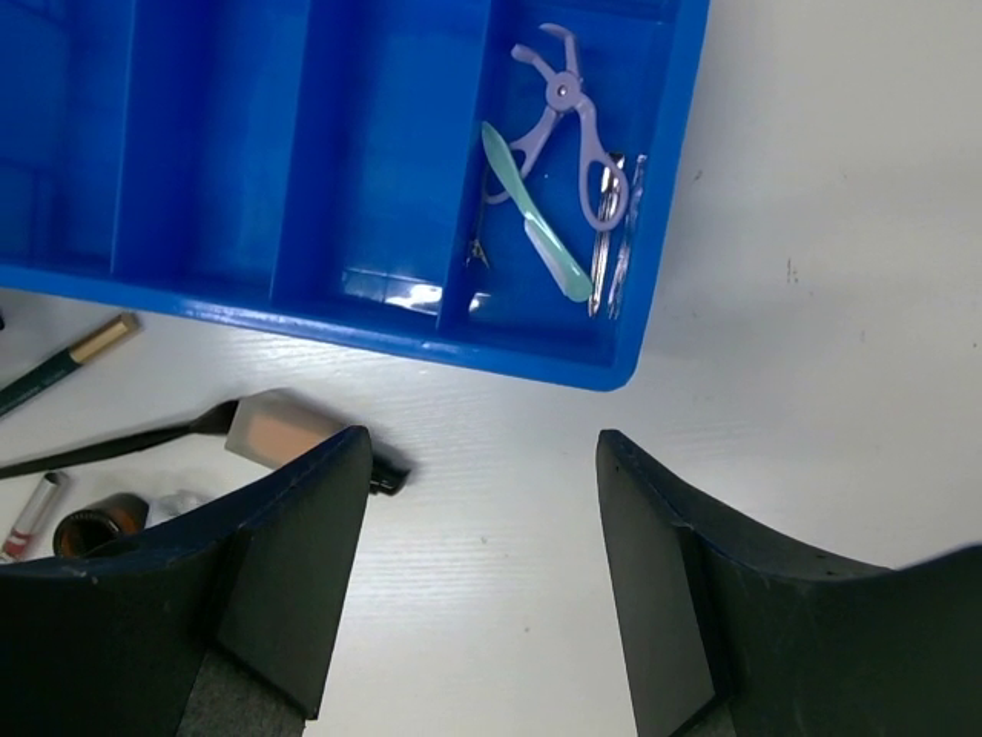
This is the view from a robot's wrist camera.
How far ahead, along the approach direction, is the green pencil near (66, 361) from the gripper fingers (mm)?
I'd say 147 millimeters.
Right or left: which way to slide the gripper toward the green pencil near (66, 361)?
From what I can see, left.
